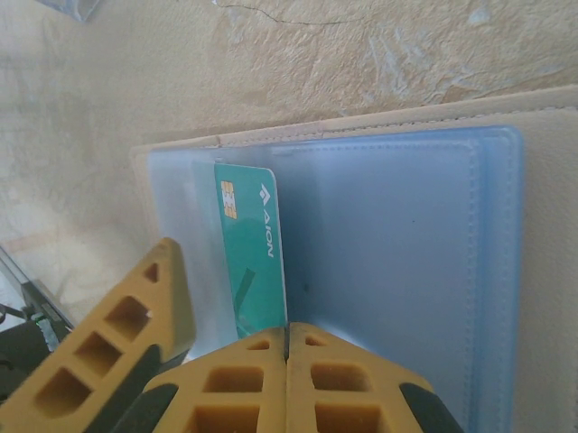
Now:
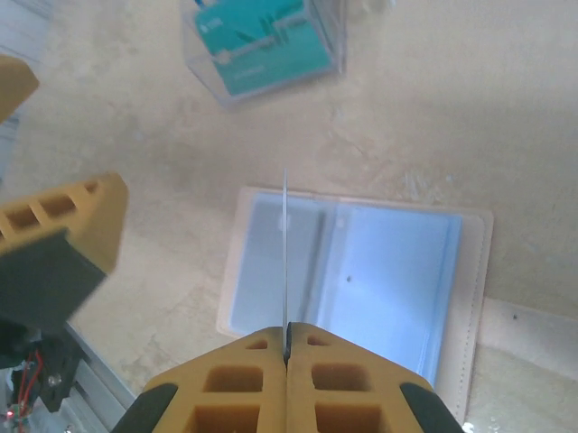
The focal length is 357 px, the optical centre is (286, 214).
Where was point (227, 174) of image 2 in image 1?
[120, 127]
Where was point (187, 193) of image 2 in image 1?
[96, 166]
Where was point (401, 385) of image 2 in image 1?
on the gripper
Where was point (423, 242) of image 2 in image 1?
[436, 201]
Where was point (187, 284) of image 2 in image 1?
hidden
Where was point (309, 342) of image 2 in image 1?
on the gripper
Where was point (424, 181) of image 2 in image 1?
[416, 45]
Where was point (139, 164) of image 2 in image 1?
[47, 137]
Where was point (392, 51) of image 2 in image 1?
out of view
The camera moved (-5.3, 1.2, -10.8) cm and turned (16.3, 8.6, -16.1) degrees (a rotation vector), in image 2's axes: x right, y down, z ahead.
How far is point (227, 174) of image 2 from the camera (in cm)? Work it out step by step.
In image 1: (120, 127)
Lens distortion: small
Corrected for the turn = (120, 127) rotated by (-16.3, -8.6, 16.1) degrees = (78, 175)
Shift in x = 78 - 227 = -149 px
Pixels from centre = 78 - 286 = -208 px
Depth = (focal length · move right - pixels from centre · move ahead) / shift = (357 · (-5.3) - (-208) · (-10.8)) / (-149) = (-1892.1 - 2246.4) / (-149) = -4138.5 / (-149) = 27.8 cm
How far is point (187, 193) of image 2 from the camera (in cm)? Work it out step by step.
In image 1: (96, 166)
Lens distortion: small
Corrected for the turn = (96, 166) rotated by (-16.3, -8.6, 16.1) degrees = (35, 204)
Shift in x = 35 - 187 = -152 px
Pixels from centre = 35 - 286 = -251 px
Depth = (focal length · move right - pixels from centre · move ahead) / shift = (357 · (-5.3) - (-251) · (-10.8)) / (-152) = (-1892.1 - 2710.8) / (-152) = -4602.9 / (-152) = 30.3 cm
